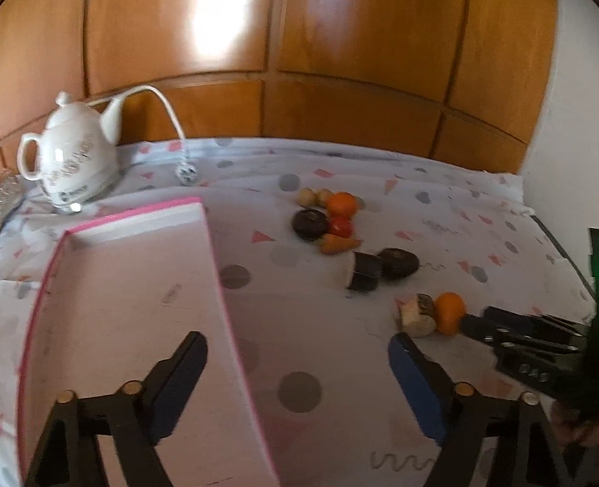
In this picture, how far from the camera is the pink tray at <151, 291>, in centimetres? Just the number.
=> 21
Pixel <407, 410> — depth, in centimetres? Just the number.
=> 15
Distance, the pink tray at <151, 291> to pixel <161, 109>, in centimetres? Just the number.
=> 38
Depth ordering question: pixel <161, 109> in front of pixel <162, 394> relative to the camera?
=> No
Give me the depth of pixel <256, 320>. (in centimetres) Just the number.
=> 20
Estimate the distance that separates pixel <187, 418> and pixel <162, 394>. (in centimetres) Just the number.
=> 10
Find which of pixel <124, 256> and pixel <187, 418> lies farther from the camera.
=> pixel <124, 256>
